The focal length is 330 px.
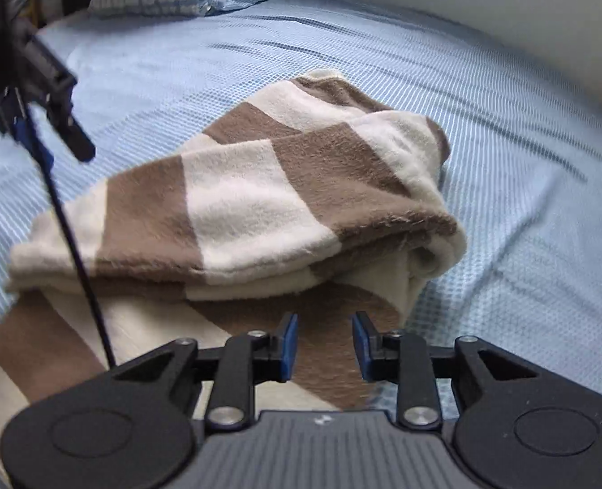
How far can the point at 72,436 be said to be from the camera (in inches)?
1.74

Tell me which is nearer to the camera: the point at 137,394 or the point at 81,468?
the point at 81,468

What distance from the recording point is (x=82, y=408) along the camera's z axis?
5.2cm

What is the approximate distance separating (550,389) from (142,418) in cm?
8.5

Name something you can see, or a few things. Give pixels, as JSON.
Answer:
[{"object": "wall", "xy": [498, 8]}, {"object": "black cable", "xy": [72, 250]}, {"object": "sweater", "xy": [252, 196]}]

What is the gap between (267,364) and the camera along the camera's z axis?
0.092 metres

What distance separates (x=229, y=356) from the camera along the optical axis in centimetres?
8.3

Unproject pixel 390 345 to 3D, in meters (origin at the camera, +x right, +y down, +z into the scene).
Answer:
(0.028, 0.032, 0.099)

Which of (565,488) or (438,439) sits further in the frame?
(438,439)

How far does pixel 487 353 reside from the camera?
0.255ft

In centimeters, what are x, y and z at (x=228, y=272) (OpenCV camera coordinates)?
(-3.9, 1.5, 17.3)

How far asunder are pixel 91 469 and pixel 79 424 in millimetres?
14

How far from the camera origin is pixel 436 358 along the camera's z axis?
0.289 ft

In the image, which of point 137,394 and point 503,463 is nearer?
point 503,463

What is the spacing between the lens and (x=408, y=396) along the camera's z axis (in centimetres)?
6.3

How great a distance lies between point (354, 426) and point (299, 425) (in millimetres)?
10

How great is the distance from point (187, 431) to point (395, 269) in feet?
0.492

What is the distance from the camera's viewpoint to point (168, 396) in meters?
0.062
